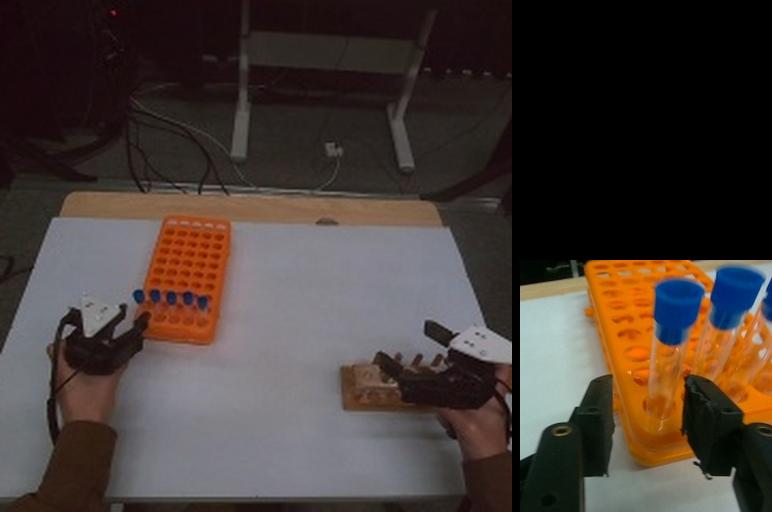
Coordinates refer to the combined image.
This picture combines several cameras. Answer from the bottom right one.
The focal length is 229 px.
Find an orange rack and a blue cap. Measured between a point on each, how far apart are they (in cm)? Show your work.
Orange rack: pixel (760, 407), depth ≈ 12.6 cm
Blue cap: pixel (678, 304), depth ≈ 7.1 cm
Offset in the image plane ≈ 6.9 cm
Depth offset = 12.6 - 7.1 = 5.5 cm
Total distance = √(offset in the image plane² + depth offset²) = √(6.9² + 5.5²) = 8.8 cm
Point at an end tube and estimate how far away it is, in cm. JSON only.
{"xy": [670, 360], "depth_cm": 9.2}
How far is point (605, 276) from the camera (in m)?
0.245
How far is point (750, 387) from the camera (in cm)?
13.5
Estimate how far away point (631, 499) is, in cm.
13.8
